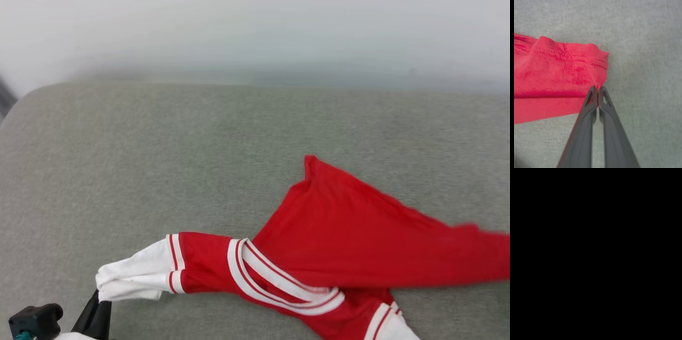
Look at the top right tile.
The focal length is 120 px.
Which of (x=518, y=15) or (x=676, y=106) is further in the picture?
(x=518, y=15)

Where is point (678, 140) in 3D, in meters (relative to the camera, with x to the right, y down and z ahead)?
(0.093, 0.065, 0.131)

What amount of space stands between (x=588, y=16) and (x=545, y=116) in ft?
0.459

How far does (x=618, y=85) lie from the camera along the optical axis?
0.447 ft

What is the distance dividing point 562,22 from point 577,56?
5.2cm

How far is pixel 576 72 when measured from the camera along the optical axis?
13.7 centimetres

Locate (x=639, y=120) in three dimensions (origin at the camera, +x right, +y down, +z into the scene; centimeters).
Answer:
(4.9, 4.4, 13.5)

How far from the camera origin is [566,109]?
14.3 centimetres

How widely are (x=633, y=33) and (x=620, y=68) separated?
4.3cm

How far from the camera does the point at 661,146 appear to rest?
133 millimetres

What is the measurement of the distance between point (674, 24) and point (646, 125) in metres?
0.120

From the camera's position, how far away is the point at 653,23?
13.1 centimetres

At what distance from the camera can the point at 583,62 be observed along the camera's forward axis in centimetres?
13.2

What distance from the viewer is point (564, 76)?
13.9 cm

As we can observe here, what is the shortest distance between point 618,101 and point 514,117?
0.141m

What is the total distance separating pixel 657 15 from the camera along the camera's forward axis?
0.429 feet

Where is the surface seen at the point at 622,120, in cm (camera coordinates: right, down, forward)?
(3.0, 4.3, 13.7)

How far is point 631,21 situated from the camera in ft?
0.439

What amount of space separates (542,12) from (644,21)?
13.2 centimetres
